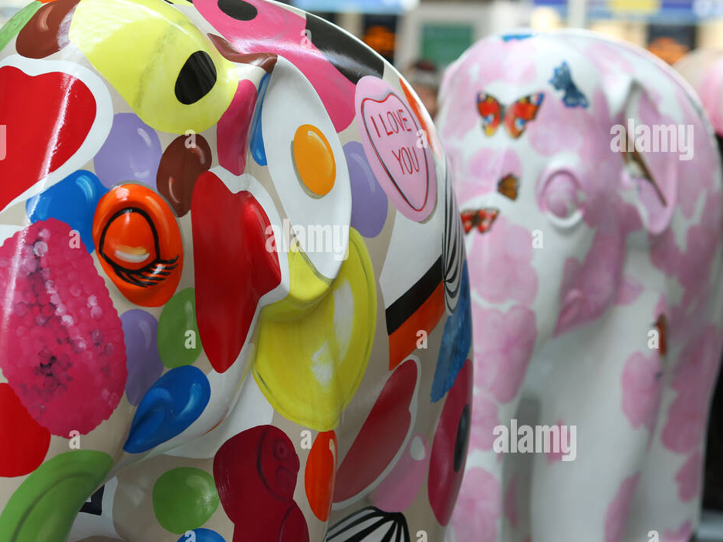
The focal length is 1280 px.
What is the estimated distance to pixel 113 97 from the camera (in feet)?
3.96

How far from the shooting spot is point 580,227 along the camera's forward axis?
2.20 m

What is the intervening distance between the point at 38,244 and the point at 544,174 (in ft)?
4.02

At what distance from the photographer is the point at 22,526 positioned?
3.76 feet

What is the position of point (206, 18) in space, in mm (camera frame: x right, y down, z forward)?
(-170, -276, 1396)

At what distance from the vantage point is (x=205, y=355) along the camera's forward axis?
4.16 feet

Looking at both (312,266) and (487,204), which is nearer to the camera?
(312,266)

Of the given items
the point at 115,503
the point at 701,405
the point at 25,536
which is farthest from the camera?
the point at 701,405

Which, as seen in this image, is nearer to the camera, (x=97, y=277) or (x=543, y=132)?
(x=97, y=277)

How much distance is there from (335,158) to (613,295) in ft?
3.56

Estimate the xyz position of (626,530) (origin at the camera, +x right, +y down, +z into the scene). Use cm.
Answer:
(53, 52, 260)

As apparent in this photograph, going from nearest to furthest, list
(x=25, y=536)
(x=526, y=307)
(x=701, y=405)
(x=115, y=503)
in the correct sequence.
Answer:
(x=25, y=536) < (x=115, y=503) < (x=526, y=307) < (x=701, y=405)

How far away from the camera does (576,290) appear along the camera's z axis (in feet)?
7.40

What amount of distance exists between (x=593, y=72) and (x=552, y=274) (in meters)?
0.40

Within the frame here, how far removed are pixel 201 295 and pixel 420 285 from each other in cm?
33

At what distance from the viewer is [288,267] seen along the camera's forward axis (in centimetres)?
130

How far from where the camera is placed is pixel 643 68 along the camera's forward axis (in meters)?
2.44

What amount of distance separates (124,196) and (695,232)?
1.49m

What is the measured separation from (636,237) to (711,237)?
23 cm

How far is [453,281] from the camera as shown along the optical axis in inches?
63.2

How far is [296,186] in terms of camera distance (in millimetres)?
1327

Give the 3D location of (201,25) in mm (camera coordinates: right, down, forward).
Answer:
(-172, -264, 1373)

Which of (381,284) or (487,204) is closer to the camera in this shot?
(381,284)
